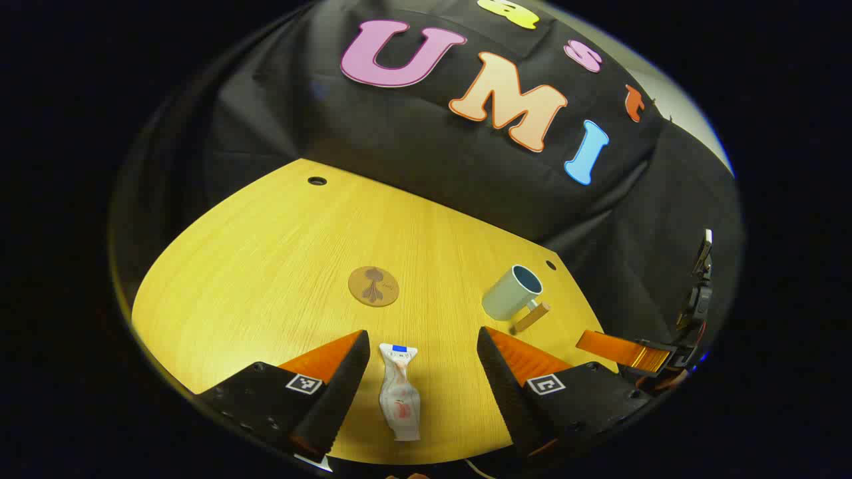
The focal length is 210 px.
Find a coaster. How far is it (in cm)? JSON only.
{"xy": [373, 285], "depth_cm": 31.4}
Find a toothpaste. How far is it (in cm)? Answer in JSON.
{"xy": [399, 394], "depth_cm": 17.9}
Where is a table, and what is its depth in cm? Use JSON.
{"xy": [265, 239], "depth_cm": 28.0}
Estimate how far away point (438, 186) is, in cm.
63.7
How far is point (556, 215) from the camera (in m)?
0.69
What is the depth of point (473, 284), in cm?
42.2
